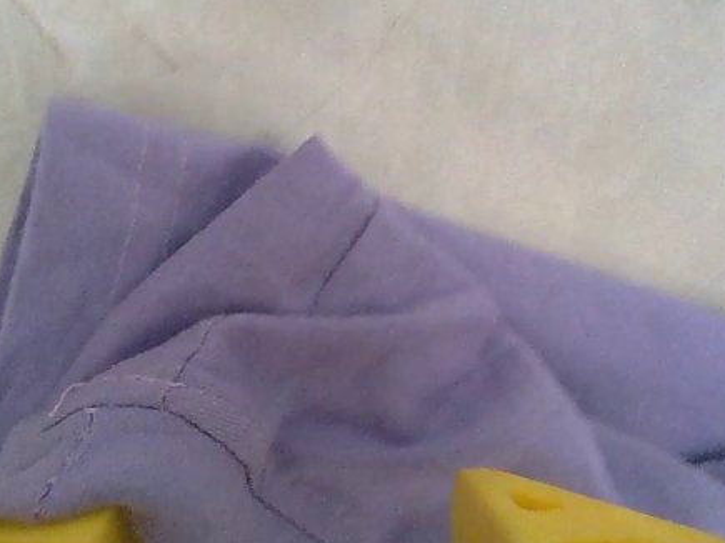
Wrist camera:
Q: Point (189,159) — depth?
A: 105mm
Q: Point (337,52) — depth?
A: 116mm
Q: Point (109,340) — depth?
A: 99mm
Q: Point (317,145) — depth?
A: 112mm
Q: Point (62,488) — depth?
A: 73mm
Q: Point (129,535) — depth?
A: 80mm
